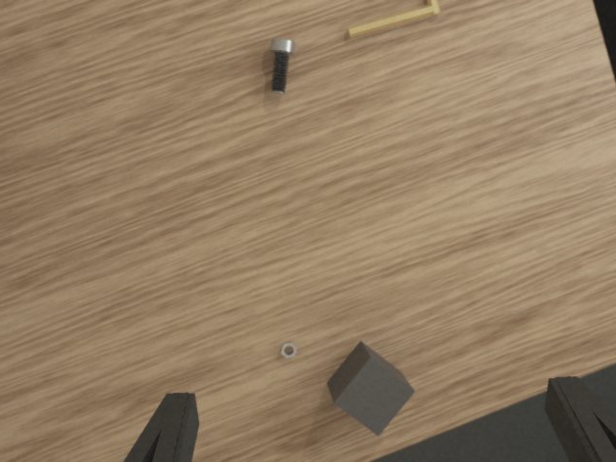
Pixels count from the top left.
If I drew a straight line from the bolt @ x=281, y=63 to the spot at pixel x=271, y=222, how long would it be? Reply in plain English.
Estimated: 10.0cm.

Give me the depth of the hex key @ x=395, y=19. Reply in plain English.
Its depth is about 41.4cm.

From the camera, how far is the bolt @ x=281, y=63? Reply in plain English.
Roughly 40.5cm from the viewpoint.

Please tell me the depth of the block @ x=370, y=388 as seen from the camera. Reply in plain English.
It's roughly 40.9cm from the lens.

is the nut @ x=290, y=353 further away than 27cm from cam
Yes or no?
Yes.

